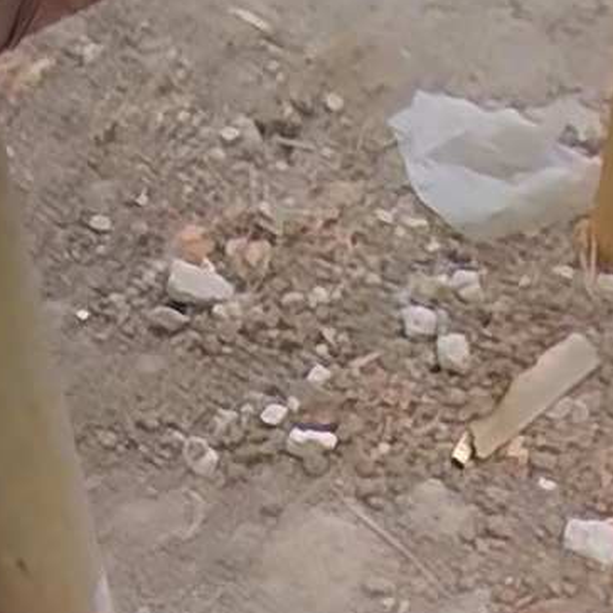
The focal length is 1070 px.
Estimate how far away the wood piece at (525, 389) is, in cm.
70.8
